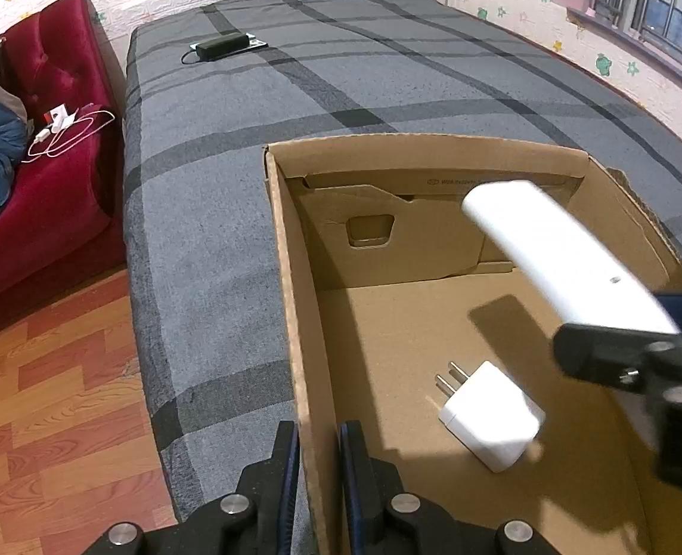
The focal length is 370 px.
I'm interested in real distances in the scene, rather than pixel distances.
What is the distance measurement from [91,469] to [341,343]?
0.84 m

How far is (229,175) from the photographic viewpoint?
1.155 ft

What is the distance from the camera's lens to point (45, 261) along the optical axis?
818mm

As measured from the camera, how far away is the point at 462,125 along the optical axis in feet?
1.50

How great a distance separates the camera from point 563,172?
0.688ft

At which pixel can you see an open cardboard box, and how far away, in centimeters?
(287, 259), 12.6 centimeters

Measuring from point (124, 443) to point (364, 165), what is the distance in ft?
2.82

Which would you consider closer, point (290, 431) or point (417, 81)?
point (290, 431)

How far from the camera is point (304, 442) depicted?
8.5 centimetres

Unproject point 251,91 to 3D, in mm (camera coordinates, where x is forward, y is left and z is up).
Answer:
(516, 132, 300)

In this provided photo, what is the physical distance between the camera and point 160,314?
0.25 meters

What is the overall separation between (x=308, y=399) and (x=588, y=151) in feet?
1.95

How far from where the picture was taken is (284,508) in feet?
0.23

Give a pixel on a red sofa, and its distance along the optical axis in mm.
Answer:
(43, 177), 764 mm

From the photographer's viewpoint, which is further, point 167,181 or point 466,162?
point 167,181

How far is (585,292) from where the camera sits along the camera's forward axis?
0.361ft

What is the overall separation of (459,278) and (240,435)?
19.1cm

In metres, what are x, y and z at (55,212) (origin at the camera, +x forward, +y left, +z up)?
(0.763, 0.758, 0.215)

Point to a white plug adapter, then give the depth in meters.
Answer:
(492, 424), 0.169 meters

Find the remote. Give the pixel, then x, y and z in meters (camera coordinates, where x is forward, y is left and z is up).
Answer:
[554, 251], at (0.124, -0.082, 0.013)

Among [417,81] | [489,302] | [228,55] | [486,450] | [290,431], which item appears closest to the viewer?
[290,431]
